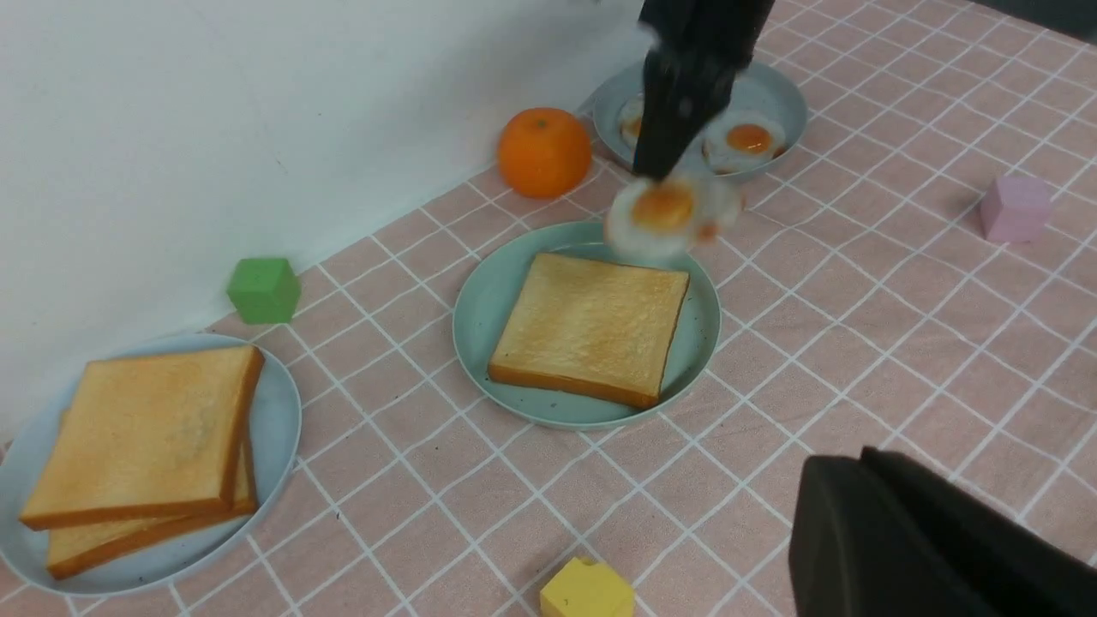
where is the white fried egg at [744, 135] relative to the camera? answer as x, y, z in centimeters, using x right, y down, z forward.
17.0, -16.4, 69.7
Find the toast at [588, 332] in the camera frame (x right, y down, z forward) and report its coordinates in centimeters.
2.3, 1.0, 53.4
